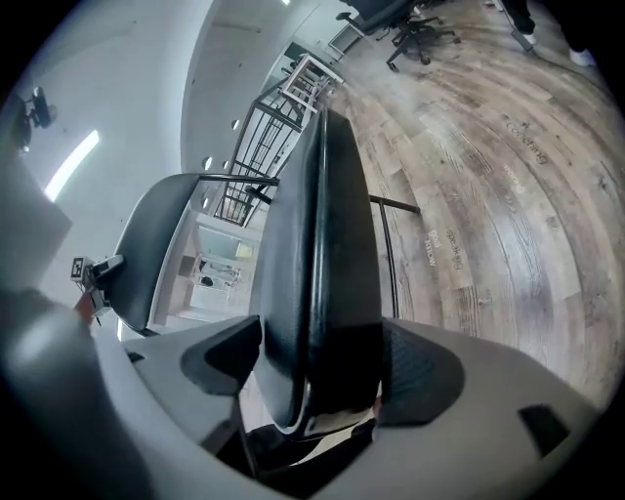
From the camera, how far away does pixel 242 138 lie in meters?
2.30

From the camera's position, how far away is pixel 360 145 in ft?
2.77

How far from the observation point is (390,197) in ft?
1.90
